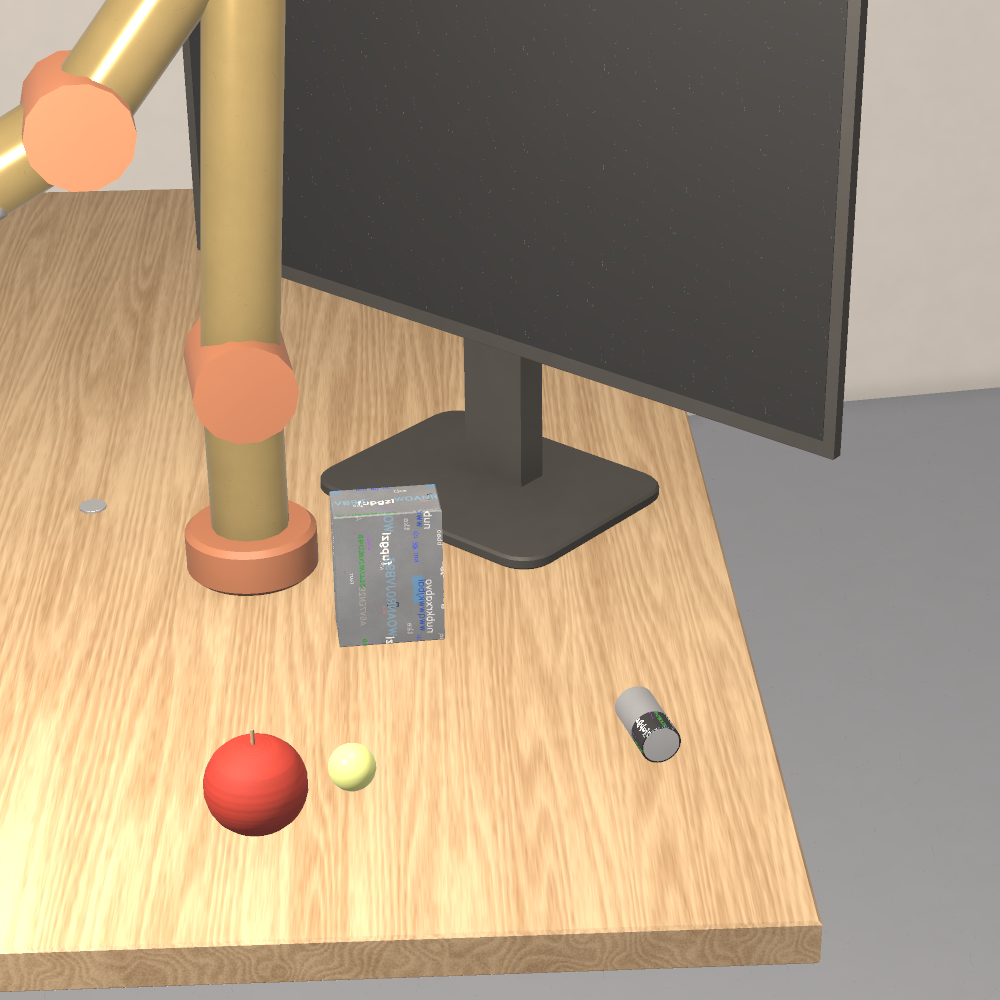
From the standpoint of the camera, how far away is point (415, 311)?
1772 millimetres

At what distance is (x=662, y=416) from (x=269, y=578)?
410 millimetres

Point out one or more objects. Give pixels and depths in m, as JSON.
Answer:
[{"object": "battery", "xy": [647, 724], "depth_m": 1.459}, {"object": "monitor", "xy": [576, 225], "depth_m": 1.634}]

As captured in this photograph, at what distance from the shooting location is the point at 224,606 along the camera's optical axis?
1.643 metres

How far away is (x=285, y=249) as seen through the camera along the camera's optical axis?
1.842m

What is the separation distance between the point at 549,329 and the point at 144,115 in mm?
2157

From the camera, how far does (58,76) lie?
4.909ft

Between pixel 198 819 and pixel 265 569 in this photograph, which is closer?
pixel 198 819

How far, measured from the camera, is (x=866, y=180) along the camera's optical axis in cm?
398.4

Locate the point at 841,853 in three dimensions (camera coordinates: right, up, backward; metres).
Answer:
(0.429, -0.444, -2.974)

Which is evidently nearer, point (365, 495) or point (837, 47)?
point (837, 47)

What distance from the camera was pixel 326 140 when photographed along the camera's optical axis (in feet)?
5.798

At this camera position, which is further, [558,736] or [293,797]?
[558,736]

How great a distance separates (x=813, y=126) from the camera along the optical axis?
147.5 cm

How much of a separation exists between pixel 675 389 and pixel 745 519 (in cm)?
216.8

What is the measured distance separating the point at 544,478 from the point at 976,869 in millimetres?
1364

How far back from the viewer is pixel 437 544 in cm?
156.6

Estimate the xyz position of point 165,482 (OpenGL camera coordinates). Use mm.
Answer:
(-256, 13, -1814)
